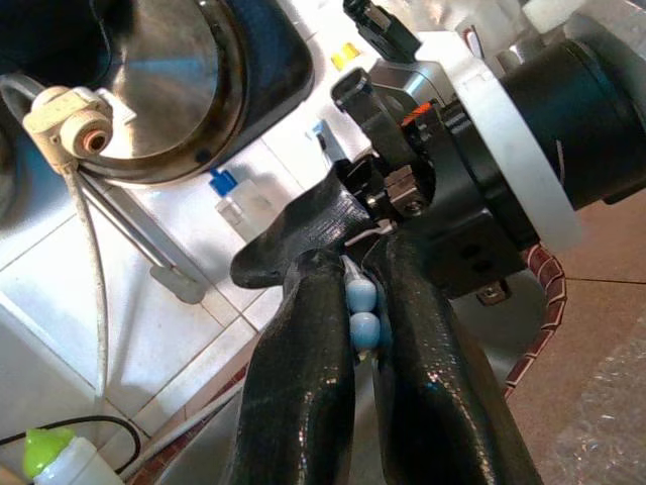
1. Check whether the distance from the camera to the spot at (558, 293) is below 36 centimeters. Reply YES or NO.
YES
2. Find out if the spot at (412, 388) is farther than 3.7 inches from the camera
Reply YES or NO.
NO
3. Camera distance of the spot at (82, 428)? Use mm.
497 millimeters
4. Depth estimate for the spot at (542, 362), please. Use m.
0.202 meters
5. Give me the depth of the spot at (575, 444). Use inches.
6.3 inches
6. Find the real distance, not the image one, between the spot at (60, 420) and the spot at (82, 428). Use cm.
2.8 centimeters
